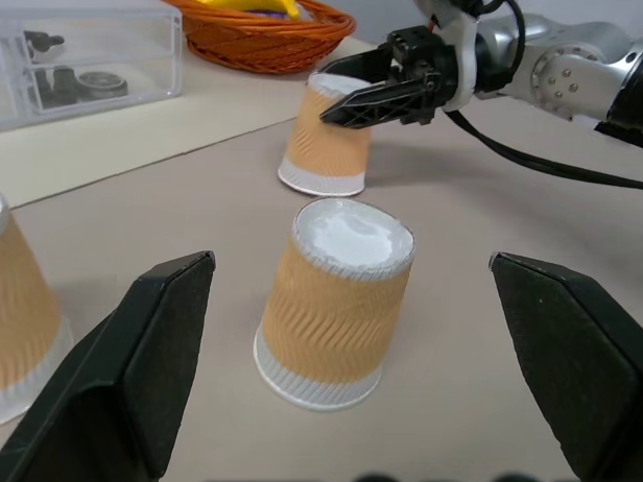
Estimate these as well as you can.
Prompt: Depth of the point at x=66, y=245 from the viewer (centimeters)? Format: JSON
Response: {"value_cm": 25.0}

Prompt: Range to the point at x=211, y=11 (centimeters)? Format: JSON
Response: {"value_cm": 47.7}

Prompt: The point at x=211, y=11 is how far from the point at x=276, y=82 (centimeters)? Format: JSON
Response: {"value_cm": 11.1}

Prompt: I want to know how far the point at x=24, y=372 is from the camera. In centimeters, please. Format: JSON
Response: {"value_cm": 17.0}

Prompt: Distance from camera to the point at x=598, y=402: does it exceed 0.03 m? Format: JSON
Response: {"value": true}

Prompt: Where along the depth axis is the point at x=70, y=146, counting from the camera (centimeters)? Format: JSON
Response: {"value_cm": 33.8}

